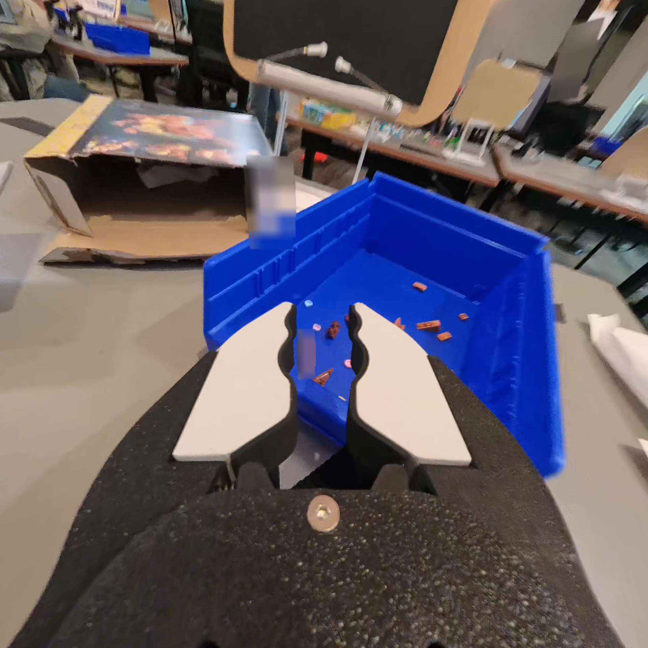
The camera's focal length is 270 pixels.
Input: How far is the torn cardboard box seen at (140, 196) away from the blue plastic bin seen at (456, 217)?
A: 439 millimetres
B: 236 millimetres
Output: A
Input: How much farther into the scene does the torn cardboard box seen at (140, 196) lie than the blue plastic bin seen at (456, 217)?
A: 42 millimetres
B: 70 millimetres
Output: B
Input: What is the Euclidean distance between the spot at pixel (646, 66) and the spot at pixel (146, 24)?
A: 21551 millimetres
B: 15229 millimetres
C: 7606 millimetres
D: 10762 millimetres
Output: C
Input: When you look at this picture and think about how far things are from the camera, which would you say is nearer, the spot at pixel (154, 361) or the spot at pixel (390, 95)?
A: the spot at pixel (154, 361)
B: the spot at pixel (390, 95)
Output: A
